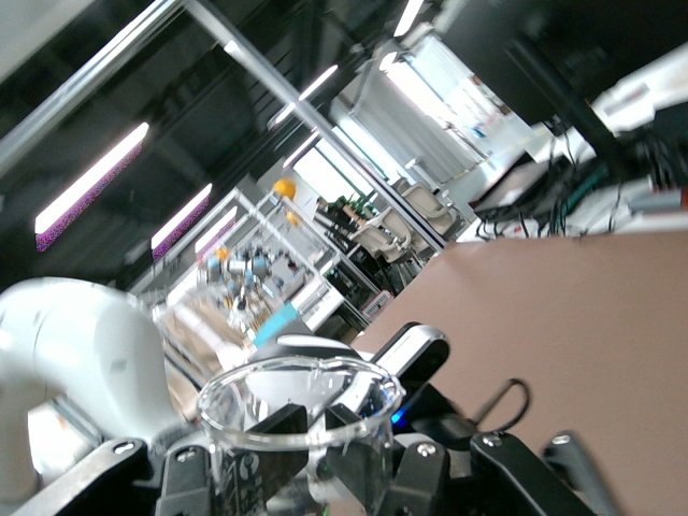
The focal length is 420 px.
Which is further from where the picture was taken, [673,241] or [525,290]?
[525,290]

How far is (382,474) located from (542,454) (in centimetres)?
20.3

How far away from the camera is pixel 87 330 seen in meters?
0.378

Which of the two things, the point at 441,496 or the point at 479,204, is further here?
the point at 479,204

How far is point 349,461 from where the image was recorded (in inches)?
3.74

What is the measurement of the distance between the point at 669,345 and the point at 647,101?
826mm

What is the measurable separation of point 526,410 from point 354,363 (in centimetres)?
42.5

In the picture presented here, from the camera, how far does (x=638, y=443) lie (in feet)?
1.172

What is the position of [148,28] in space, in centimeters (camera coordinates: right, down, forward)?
(-59.6, -69.9, 124.4)

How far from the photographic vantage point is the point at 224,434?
9.8cm

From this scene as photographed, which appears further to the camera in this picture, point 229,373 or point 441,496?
point 229,373

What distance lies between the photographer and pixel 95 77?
1.228m

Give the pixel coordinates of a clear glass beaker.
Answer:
(295, 424)

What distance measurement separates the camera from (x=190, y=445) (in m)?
0.112

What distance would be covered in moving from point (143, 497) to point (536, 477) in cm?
8.9

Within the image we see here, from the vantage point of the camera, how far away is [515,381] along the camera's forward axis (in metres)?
0.545

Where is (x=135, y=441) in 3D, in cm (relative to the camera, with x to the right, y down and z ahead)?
(-5.3, 4.5, 10.3)

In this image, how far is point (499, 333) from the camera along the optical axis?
2.225 feet
